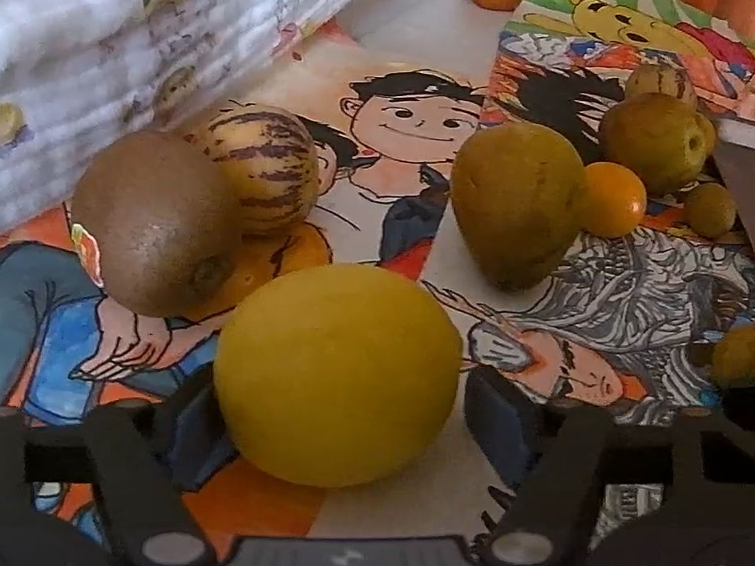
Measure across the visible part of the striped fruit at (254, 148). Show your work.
Physical size ≈ 5.1 cm
Opposite edges: (228, 105), (301, 222)
Apparent size = √((301 - 228)² + (222 - 105)²) = 138 px
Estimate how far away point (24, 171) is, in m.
0.17
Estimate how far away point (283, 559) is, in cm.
5.7
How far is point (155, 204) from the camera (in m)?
0.17
